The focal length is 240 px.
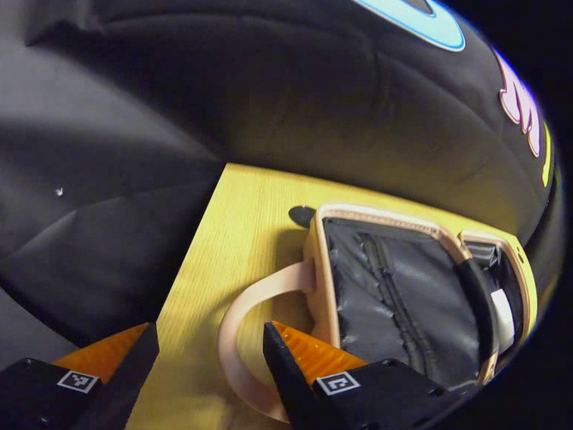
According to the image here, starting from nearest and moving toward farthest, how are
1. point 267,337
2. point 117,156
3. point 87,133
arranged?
point 267,337, point 87,133, point 117,156

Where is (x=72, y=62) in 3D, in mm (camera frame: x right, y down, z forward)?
(-254, -244, 149)

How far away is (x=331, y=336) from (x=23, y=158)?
0.433m

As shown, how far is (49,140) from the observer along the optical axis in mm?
192

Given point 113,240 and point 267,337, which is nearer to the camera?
point 267,337

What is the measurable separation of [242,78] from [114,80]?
0.582 ft

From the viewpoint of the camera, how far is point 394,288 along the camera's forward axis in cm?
21.4

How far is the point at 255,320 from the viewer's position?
198 millimetres

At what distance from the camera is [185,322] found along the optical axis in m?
0.183

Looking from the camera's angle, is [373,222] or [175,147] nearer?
[373,222]

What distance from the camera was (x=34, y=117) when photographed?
0.503 ft

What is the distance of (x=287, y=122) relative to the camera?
0.337 metres

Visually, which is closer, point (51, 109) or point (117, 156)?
point (51, 109)

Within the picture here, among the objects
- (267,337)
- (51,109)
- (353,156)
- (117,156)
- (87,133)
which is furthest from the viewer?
(353,156)

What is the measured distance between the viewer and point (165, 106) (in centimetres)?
28.3

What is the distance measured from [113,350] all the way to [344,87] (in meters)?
0.371

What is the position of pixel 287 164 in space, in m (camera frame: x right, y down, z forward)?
(0.005, -0.104, 0.426)

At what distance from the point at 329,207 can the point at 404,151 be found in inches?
9.07

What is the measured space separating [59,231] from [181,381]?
339 mm

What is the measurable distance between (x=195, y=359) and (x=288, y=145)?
1.184 feet

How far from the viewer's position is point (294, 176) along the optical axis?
437mm

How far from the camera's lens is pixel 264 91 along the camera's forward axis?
0.928ft

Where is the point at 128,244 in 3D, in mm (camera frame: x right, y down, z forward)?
(-253, 55, 321)
